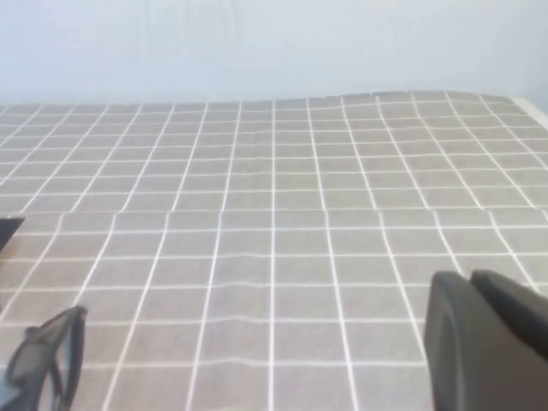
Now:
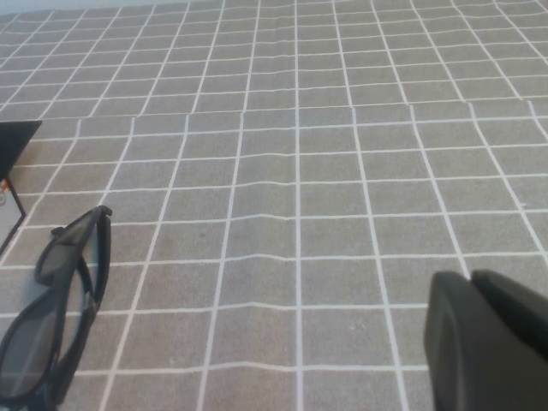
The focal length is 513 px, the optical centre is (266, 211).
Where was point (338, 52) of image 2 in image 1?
[313, 157]
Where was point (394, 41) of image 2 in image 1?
[364, 149]
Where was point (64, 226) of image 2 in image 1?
[38, 325]
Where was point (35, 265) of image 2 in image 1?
[7, 365]
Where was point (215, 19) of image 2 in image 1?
[198, 120]
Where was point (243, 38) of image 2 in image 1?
[224, 139]
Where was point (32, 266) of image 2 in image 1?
[4, 366]
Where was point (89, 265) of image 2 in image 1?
[61, 367]
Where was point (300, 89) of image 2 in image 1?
[276, 191]
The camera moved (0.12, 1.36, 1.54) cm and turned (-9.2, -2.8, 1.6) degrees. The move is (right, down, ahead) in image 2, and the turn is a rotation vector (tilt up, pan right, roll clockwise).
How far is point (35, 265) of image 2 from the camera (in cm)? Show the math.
Same point in image 1: (7, 365)
Lens distortion: small
With the camera's turn undone = (7, 365) rotated by (9.2, 2.8, -1.6) degrees = (49, 283)
Disparity in y = 283 - 265 = 18 px
Pixels from centre = 283 - 211 = 72 px
Depth = (focal length · move down - pixels from centre · move ahead) / disparity = (513 · 1.36 - 72 · 1.54) / 18 = (697.68 - 110.88) / 18 = 586.8 / 18 = 32.6 cm
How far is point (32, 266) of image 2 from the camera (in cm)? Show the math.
Same point in image 1: (4, 366)
Lens distortion: small
With the camera's turn undone = (4, 366) rotated by (9.2, 2.8, -1.6) degrees = (46, 284)
Disparity in y = 284 - 266 = 18 px
Pixels from centre = 284 - 211 = 73 px
Depth = (focal length · move down - pixels from centre · move ahead) / disparity = (513 · 1.36 - 73 · 1.54) / 18 = (697.68 - 112.42) / 18 = 585.26 / 18 = 32.5 cm
